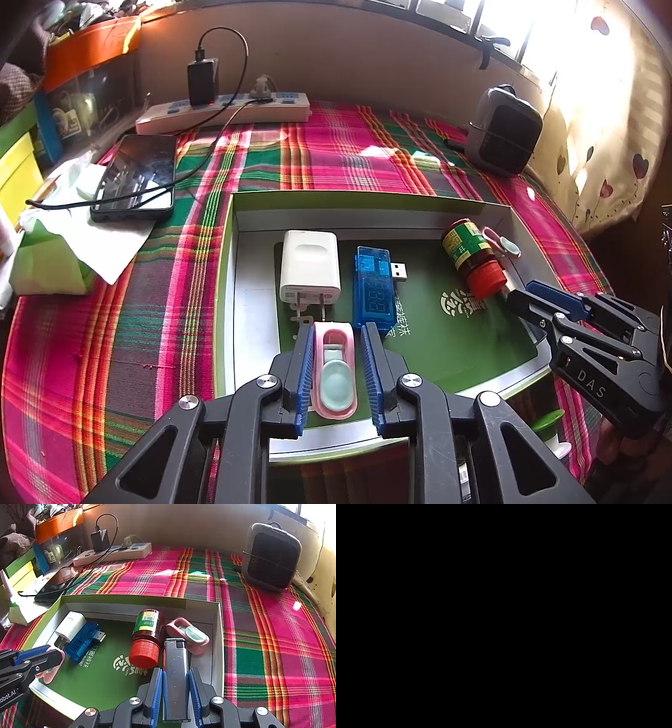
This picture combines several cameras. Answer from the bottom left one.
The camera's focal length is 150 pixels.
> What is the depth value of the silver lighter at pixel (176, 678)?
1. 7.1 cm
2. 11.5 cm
2
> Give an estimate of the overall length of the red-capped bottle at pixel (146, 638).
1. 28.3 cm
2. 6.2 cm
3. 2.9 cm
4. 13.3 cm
2
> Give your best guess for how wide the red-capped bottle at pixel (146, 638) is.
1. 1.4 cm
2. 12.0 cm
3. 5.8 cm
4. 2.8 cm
4
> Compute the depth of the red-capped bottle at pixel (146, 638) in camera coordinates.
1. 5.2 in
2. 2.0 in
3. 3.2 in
1
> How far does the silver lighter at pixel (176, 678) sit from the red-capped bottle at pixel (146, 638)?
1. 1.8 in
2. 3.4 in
1
